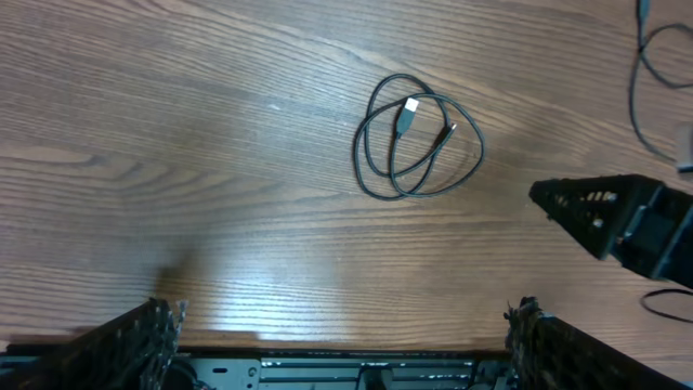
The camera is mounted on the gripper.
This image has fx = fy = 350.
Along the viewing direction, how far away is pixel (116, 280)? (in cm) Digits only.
37.0
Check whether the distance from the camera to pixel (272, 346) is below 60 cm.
Yes
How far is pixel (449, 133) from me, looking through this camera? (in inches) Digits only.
16.6
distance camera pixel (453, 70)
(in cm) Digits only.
42.2
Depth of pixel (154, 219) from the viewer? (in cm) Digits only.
36.8
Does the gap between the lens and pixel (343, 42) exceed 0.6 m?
No
